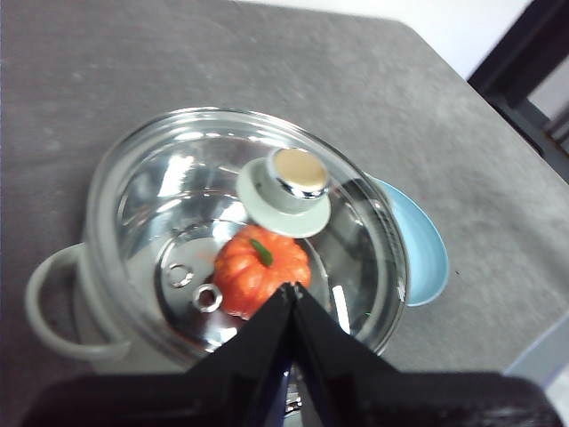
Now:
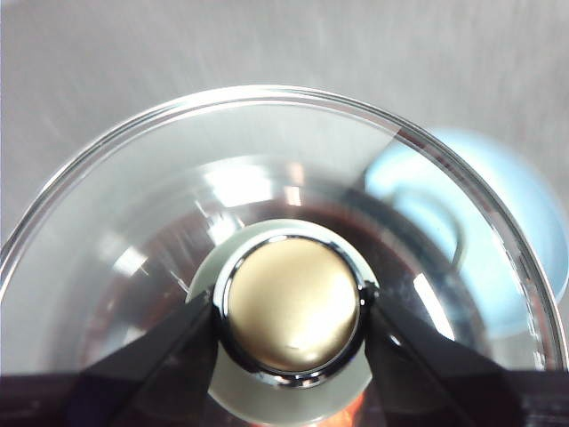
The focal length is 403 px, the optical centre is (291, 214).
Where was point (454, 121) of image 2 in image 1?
[383, 172]
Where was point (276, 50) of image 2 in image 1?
[263, 82]
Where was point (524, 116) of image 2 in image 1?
[430, 184]
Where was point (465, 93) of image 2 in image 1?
[393, 157]
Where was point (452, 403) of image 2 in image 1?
on the gripper
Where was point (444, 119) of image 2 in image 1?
[377, 168]
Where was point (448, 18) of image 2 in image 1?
[388, 108]
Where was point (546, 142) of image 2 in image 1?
[442, 204]
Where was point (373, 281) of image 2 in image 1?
moved
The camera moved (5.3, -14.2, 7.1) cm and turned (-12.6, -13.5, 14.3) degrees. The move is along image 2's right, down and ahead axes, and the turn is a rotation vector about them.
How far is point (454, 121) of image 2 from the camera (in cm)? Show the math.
Match in image 1: (383, 172)
Lens distortion: small
Corrected for the turn = (383, 172) rotated by (12.6, 13.5, -14.3) degrees = (471, 33)
Shift in y = 33 − 121 = -88 px
Pixels from centre = 33 − 214 = -181 px
Depth = (focal length × move down − pixels from centre × move ahead) / shift = (403 × (-14.2) − (-181) × 7.1) / (-88) = (-5722.6 − (-1285.1)) / (-88) = -4437.5 / (-88) = 50.4 cm
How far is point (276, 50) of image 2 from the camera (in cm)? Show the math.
Match in image 1: (263, 82)
Lens distortion: small
Corrected for the turn = (263, 82) rotated by (12.6, 13.5, -14.3) degrees = (313, -25)
Shift in y = -25 − 50 = -75 px
Pixels from centre = -25 − 214 = -239 px
Depth = (focal length × move down − pixels from centre × move ahead) / shift = (403 × (-14.2) − (-239) × 7.1) / (-75) = (-5722.6 − (-1696.9)) / (-75) = -4025.7 / (-75) = 53.7 cm
